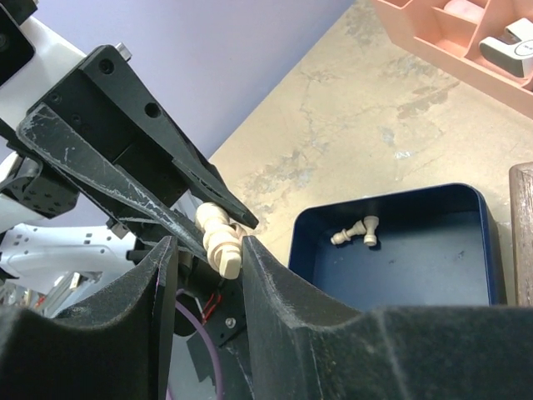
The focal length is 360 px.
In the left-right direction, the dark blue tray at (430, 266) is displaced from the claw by 21.5 cm to the right.
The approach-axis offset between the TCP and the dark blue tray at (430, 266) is 9.2 cm.
